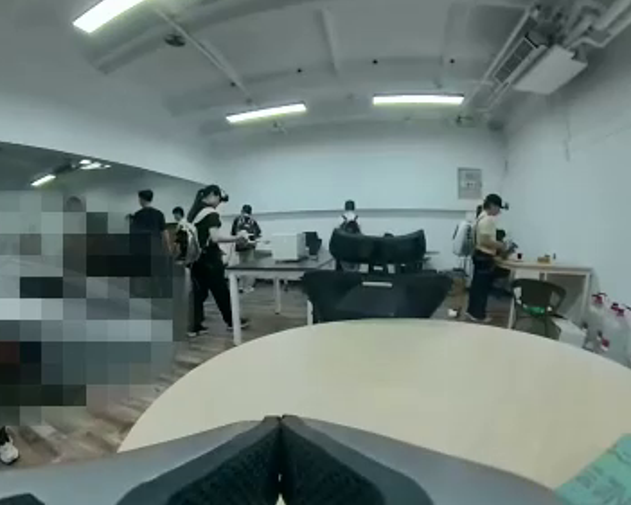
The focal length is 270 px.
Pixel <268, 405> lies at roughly 15.6 inches from the camera.
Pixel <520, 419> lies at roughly 12.8 inches from the camera.
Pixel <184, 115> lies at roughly 150.1 inches from the camera.
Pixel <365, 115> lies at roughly 164.1 inches from the camera.
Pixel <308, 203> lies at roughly 182.5 inches from the camera.
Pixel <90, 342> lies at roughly 3.3 inches from the camera.
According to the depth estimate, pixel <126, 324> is 4.0 inches from the camera.
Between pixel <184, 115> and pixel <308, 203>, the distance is 97.6 inches.
